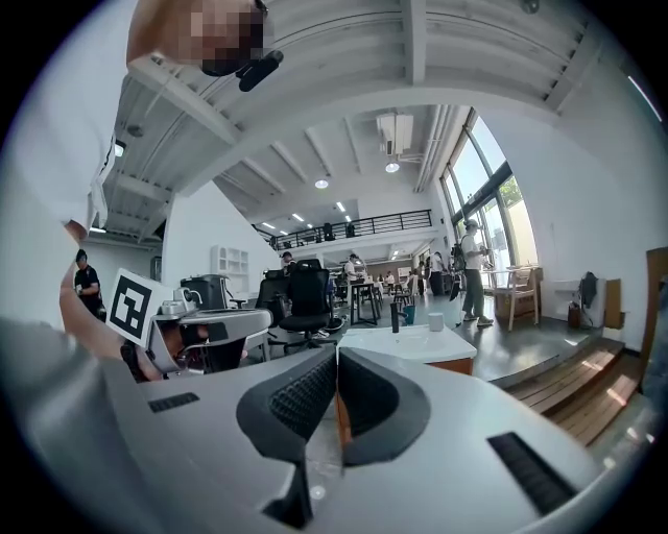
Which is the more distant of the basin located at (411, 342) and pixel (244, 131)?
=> pixel (244, 131)
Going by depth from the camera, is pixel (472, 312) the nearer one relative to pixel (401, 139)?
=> Yes
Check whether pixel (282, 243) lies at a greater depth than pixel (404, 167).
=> Yes
